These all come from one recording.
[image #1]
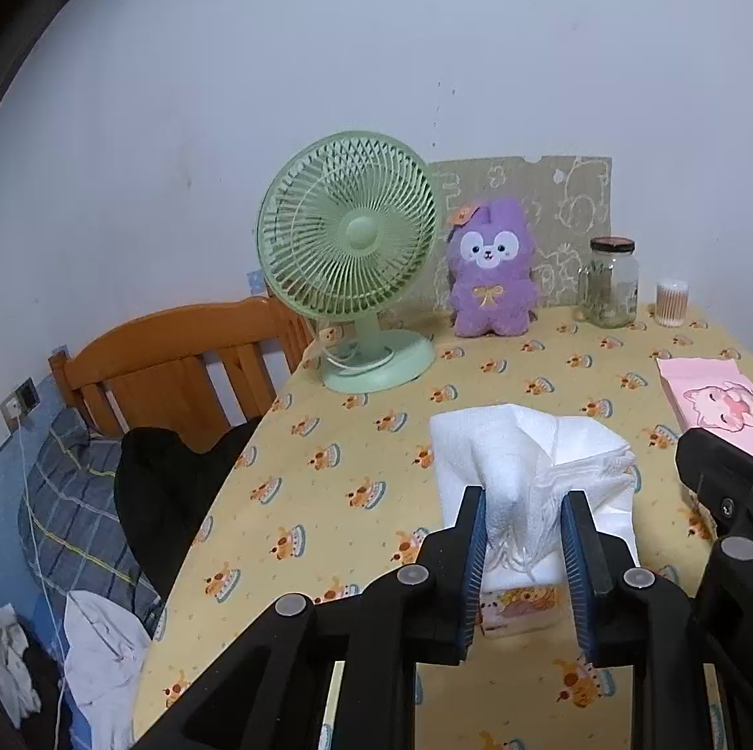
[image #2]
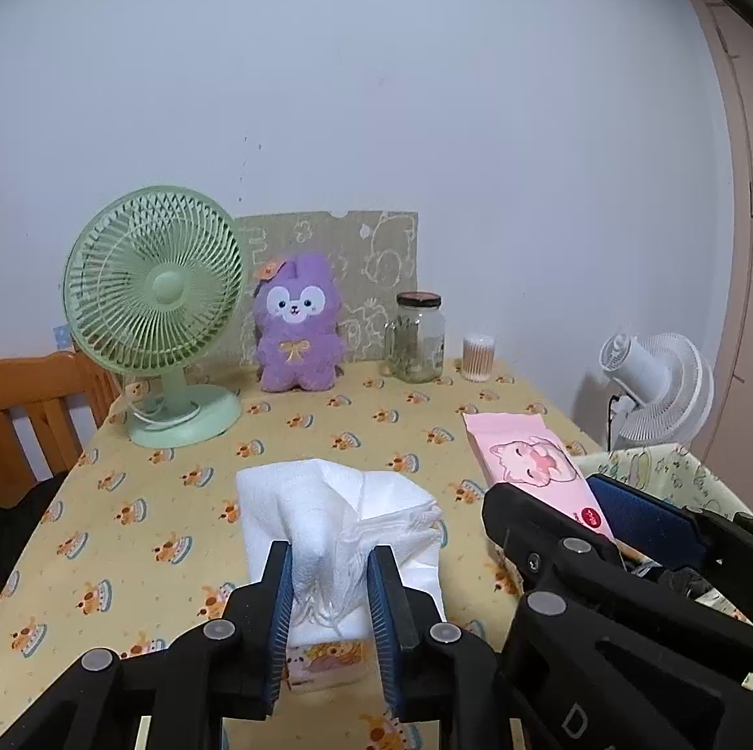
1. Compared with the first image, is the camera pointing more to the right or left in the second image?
right
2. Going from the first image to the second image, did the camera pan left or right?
right
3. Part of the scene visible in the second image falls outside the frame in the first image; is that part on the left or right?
right
